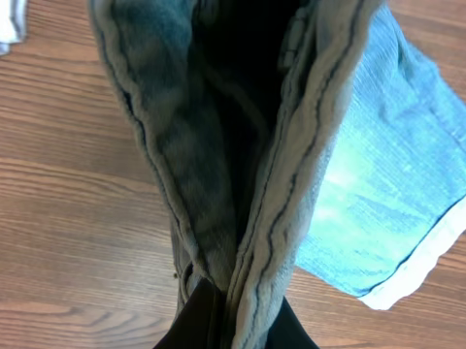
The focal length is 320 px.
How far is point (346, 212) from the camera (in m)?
0.34
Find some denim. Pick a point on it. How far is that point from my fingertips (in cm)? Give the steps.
Where the fingertips would meet: at (234, 286), depth: about 9.5 cm
Denim: at (418, 161), depth: about 33.1 cm
Ahead = object depth - fingertip depth = 33.1 - 9.5 = 23.6 cm
Right of the fingertips: about 19.2 cm
Down from the fingertips: about -4.9 cm
Straight-line distance = sqrt(ahead^2 + right^2 + down^2) = sqrt(23.6^2 + 19.2^2 + (-4.9)^2) = 30.8 cm
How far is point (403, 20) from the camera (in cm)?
31.8
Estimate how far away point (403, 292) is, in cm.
36.5
